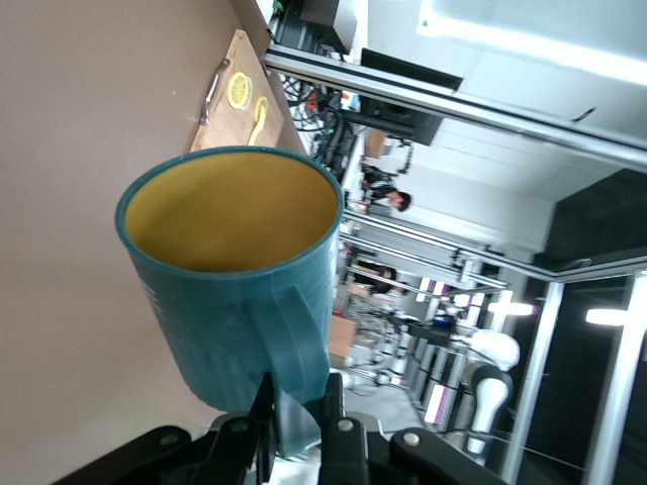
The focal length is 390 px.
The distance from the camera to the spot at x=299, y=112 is 44.3 in.
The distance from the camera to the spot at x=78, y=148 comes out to 16.1 in.
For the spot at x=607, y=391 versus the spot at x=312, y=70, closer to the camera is the spot at x=312, y=70.
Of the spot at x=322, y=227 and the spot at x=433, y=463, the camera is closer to the spot at x=433, y=463.
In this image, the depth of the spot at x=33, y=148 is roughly 14.2 in.
